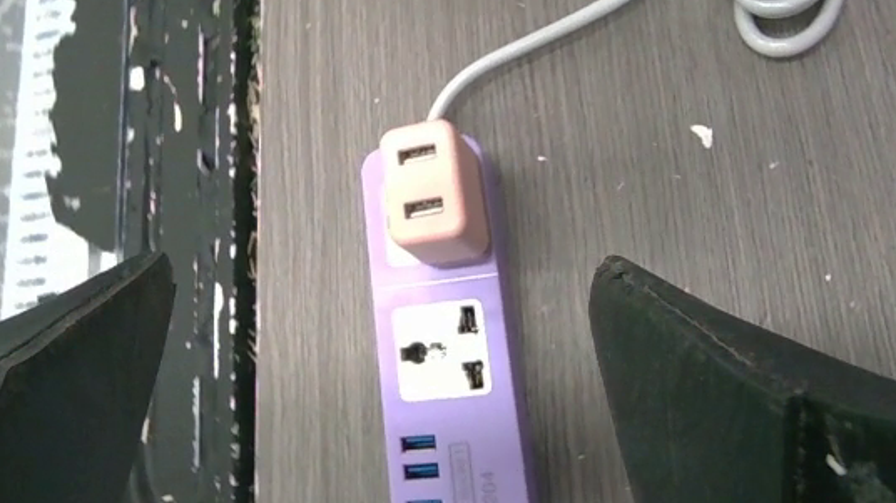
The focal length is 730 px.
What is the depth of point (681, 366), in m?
0.101
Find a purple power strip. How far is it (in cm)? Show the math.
Location: (453, 425)
Edge pixels: (381, 368), (512, 356)
Size in the image = sqrt((512 - 381)**2 + (368 - 356)**2) = 132 px
Actual size ~ 4.8 cm
Distance from the camera = focal length * actual size / size in the image = 730 * 4.8 / 132 = 26.5 cm
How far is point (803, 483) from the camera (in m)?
0.071
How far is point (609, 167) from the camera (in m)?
0.290
